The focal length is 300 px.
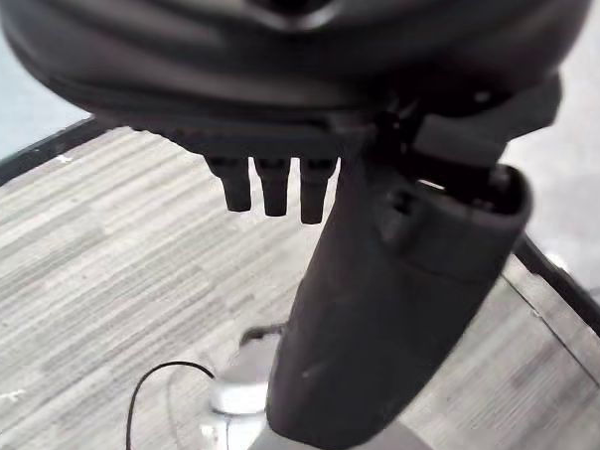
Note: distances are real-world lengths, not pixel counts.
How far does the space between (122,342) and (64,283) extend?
0.186m

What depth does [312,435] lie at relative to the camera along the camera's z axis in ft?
0.500

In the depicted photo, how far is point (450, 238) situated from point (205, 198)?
0.716 metres

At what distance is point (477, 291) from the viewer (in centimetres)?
9.4

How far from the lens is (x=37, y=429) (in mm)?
545

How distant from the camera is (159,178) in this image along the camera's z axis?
75.8 cm

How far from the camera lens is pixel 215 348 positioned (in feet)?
2.010

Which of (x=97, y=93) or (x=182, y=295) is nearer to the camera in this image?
(x=97, y=93)

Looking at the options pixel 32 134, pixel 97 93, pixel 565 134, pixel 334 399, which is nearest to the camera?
pixel 97 93

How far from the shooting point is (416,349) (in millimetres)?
112

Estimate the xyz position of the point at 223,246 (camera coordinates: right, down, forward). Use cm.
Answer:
(-17.6, 5.2, 69.6)

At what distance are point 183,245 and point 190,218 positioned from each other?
0.070 meters

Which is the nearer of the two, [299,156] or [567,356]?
[299,156]

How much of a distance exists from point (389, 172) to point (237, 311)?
633mm

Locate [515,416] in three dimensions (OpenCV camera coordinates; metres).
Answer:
(0.409, 0.365, 0.558)

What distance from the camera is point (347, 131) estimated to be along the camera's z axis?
0.055 metres

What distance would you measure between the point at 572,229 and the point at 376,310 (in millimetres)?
644

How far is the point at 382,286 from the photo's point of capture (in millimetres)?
98

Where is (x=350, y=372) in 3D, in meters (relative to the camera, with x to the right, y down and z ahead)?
(0.021, 0.062, 0.125)

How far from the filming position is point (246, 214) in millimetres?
728

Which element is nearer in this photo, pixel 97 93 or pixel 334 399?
pixel 97 93

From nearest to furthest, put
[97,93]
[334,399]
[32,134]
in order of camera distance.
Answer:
[97,93] < [334,399] < [32,134]

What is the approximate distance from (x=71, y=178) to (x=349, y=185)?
88.6 centimetres
